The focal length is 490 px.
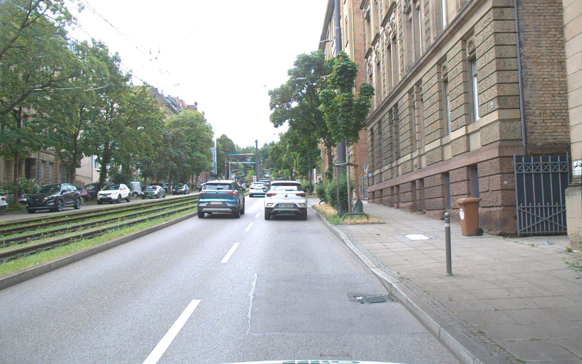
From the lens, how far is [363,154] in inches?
1384

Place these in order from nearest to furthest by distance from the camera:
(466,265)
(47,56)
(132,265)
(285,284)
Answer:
(285,284)
(466,265)
(132,265)
(47,56)

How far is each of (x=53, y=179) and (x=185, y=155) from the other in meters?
26.4

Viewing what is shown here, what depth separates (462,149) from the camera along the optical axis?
14.7 metres

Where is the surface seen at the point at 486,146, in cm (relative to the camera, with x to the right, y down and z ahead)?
(513, -83, 1319)

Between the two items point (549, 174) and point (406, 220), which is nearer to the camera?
point (549, 174)

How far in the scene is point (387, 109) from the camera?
2478 cm

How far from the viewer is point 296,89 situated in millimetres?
26160

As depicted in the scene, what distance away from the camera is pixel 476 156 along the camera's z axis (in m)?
13.4

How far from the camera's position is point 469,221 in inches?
485

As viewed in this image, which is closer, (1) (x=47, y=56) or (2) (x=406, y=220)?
(2) (x=406, y=220)

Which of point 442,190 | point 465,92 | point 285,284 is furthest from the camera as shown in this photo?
point 442,190

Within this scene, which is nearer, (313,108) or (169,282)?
(169,282)

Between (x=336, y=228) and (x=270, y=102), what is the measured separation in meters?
13.0

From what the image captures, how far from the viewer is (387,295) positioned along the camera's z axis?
275 inches

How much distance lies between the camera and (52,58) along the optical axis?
2575cm

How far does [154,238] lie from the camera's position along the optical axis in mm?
13318

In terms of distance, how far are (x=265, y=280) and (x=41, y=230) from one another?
11.5 m

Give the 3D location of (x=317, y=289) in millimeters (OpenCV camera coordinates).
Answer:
(321, 1571, 7311)

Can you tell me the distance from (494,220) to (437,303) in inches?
289

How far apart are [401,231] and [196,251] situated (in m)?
5.73

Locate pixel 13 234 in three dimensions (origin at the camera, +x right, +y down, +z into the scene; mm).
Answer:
(-8611, 1615, 14954)

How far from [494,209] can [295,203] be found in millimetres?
8303
